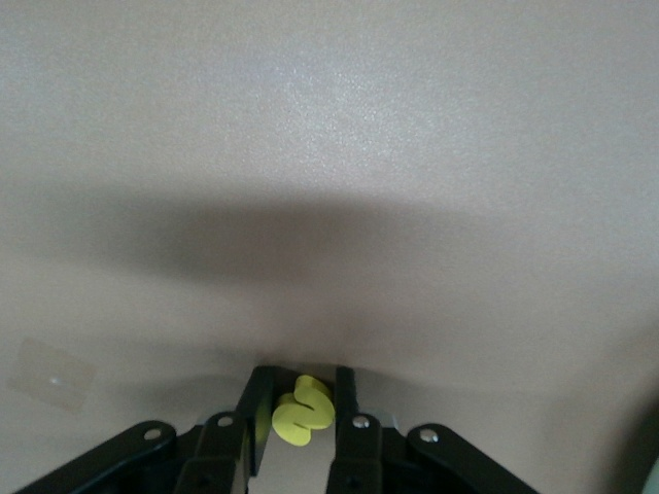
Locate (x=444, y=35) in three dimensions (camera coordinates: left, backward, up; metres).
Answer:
(-0.039, -0.137, 0.074)

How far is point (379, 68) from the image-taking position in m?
0.138

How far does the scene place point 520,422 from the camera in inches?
6.38

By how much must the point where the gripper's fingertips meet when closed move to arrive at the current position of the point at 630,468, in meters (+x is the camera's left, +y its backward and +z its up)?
(-0.136, -0.002, -0.033)

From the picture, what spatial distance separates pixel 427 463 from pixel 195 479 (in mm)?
57

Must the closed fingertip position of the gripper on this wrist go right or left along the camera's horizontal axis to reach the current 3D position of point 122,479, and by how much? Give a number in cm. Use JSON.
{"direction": "left", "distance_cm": 4.0}

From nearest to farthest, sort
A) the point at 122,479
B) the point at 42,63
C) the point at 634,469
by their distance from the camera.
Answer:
1. the point at 122,479
2. the point at 42,63
3. the point at 634,469

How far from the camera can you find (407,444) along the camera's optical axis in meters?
0.111

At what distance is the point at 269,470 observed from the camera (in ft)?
0.534

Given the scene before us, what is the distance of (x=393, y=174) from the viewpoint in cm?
14.4

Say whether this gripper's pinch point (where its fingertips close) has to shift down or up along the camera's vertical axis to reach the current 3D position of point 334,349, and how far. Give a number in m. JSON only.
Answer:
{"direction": "up", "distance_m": 0.021}

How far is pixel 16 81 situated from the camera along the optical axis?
0.135m

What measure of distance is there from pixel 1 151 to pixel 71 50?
43 mm

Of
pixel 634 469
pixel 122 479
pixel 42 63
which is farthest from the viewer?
pixel 634 469

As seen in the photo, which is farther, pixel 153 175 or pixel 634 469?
pixel 634 469

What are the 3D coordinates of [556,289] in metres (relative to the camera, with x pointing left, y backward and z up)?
(-0.087, -0.153, -0.016)

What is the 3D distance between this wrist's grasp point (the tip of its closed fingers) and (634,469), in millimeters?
142

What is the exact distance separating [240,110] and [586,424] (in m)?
0.184

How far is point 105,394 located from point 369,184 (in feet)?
0.429

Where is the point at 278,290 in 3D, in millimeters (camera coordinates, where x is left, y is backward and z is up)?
(20, -150, -16)

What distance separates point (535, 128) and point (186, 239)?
0.133 m

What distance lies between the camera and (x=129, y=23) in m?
0.133

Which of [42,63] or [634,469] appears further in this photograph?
[634,469]

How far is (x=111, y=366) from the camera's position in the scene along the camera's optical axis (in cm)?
15.3

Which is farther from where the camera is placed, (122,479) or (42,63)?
(42,63)

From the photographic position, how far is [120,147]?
0.140 m

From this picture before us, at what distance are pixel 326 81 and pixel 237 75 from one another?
31 mm
